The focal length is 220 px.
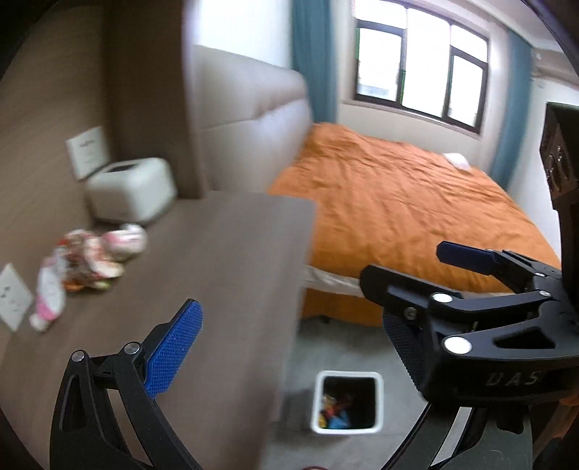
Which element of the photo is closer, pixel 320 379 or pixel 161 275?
pixel 161 275

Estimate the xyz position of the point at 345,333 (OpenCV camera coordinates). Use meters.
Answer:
(0.277, 0.436, 1.008)

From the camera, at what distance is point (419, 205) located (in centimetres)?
92.9

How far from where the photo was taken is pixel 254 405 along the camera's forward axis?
148mm

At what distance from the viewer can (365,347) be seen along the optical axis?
0.944 meters

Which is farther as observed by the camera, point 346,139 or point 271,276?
point 346,139

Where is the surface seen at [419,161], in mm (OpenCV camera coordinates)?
(1009, -638, 1427)

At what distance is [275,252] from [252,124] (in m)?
0.544

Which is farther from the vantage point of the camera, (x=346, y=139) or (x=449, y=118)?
(x=449, y=118)

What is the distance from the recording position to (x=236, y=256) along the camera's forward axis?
27.9 centimetres

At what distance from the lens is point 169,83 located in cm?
24.9

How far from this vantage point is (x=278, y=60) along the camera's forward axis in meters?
1.303

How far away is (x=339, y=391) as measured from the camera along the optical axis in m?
0.718

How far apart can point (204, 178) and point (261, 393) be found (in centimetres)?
35.3

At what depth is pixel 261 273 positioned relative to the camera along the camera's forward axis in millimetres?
259

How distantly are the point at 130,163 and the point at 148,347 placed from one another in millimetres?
388

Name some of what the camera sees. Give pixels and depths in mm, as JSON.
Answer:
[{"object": "white trash bin", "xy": [347, 407], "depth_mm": 665}, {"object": "orange cover", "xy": [416, 217], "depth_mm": 848}]

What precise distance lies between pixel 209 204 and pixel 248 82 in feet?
1.567
